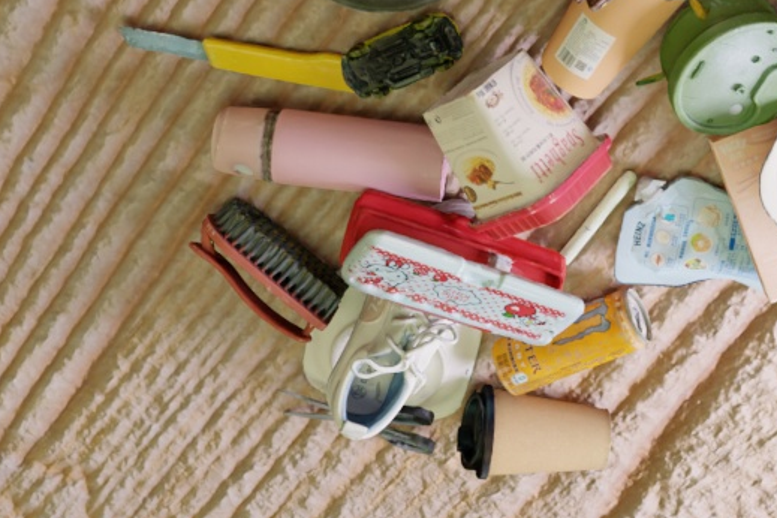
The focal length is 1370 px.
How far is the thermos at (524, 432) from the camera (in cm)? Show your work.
Opposite edges: (458, 426), (608, 456)
True span across the line of sight ≈ 15.0 cm
Span in pixels = √((608 - 458)² + (456 - 426)²) = 153 px
Depth = focal length × true span / span in pixels = 1370 × 15.0 / 153 = 134.3 cm
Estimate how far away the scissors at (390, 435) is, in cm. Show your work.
Opposite edges: (284, 413), (431, 439)
True span across the line of sight ≈ 14.8 cm
Span in pixels = √((431 - 284)² + (439 - 413)²) = 149 px
Depth = focal length × true span / span in pixels = 1370 × 14.8 / 149 = 136.1 cm
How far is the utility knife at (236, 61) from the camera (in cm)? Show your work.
Opposite edges: (122, 36), (342, 73)
True span across the line of sight ≈ 18.9 cm
Span in pixels = √((342 - 122)² + (73 - 36)²) = 223 px
Depth = focal length × true span / span in pixels = 1370 × 18.9 / 223 = 116.1 cm
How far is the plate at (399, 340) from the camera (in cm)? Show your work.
Opposite edges: (311, 335), (469, 389)
True span across the line of sight ≈ 16.1 cm
Span in pixels = √((469 - 311)² + (389 - 335)²) = 167 px
Depth = focal length × true span / span in pixels = 1370 × 16.1 / 167 = 132.1 cm
